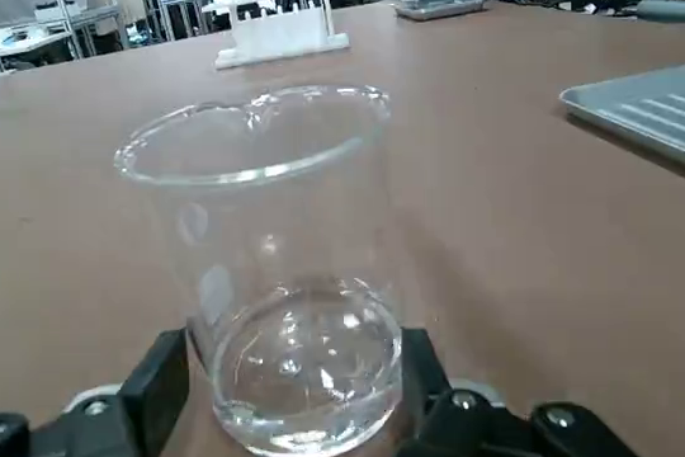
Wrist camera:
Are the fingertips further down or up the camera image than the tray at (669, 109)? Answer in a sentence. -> In the camera image, the fingertips appear further down.
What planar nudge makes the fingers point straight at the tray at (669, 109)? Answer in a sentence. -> 25.0 cm right and 7.4 cm up should do it.
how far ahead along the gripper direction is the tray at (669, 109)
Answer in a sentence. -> That'd be 19.8 cm.
